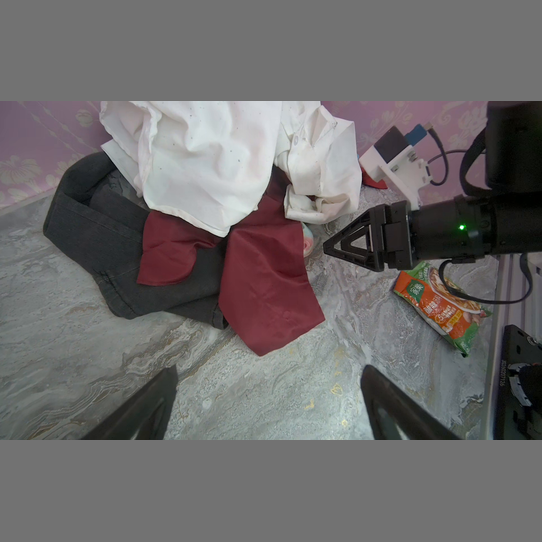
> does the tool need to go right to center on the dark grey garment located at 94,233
no
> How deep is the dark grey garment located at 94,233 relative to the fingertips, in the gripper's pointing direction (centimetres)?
18.9 cm
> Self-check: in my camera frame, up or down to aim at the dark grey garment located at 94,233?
up
